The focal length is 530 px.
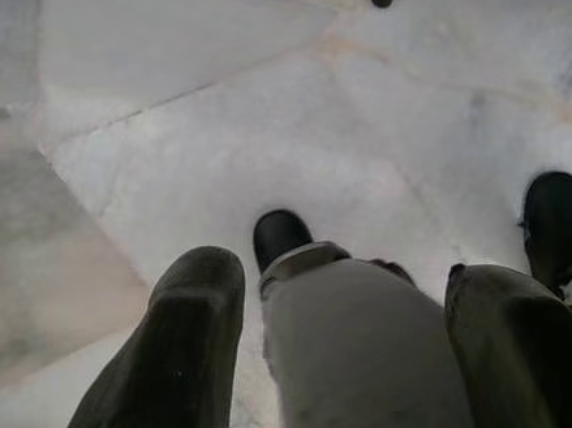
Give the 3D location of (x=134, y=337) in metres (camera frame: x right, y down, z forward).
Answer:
(-0.020, 0.016, 0.068)

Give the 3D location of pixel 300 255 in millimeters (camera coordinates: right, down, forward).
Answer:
(9, 27, 333)

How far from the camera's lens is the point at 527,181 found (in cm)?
62.6

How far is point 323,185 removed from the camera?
625mm

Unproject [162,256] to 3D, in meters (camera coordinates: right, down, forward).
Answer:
(-0.147, 0.052, 0.630)

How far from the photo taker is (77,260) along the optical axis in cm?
62.9

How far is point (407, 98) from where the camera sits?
61.6 cm

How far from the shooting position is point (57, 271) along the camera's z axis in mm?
630

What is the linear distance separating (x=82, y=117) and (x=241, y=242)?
234 millimetres

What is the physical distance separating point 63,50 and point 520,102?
0.535m

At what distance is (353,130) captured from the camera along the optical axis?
0.619 meters

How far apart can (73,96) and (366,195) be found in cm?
35.9

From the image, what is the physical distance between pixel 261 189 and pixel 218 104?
0.110m

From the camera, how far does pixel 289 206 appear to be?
627mm

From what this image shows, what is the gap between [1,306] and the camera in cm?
63.4

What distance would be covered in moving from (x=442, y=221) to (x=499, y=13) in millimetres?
252

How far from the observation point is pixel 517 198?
62.8 cm

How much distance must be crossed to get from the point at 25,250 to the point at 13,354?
130mm
